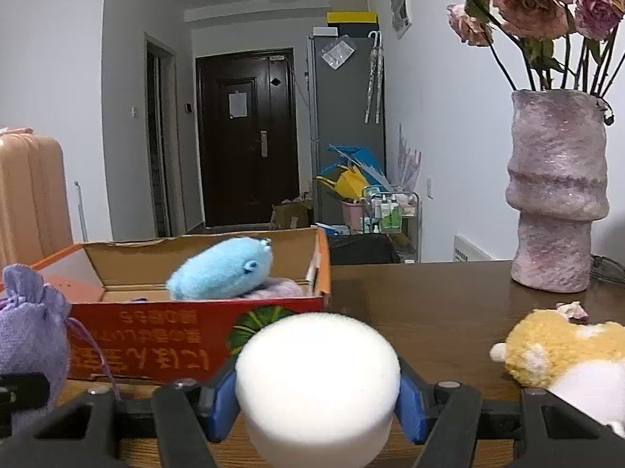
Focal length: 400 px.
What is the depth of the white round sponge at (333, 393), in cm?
12.3
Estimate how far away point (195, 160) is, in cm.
448.6
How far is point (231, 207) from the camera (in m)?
4.782
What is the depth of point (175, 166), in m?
3.758
